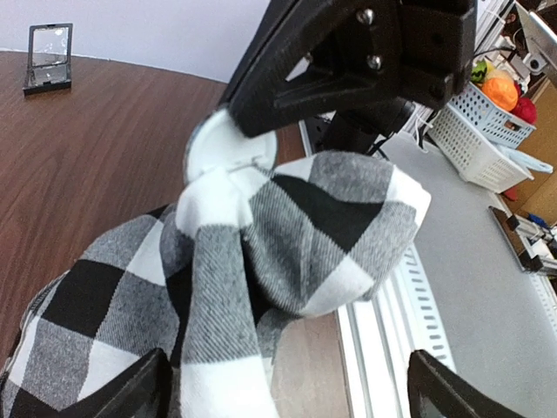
Query: Depth estimate for the spot at (347, 70), please.
Result: 11.5cm
Query: how far away is the spot at (143, 363) from the camera in this shot
Result: 7.8cm
Query: the spot at (246, 17) further than 60cm from cam
Result: No
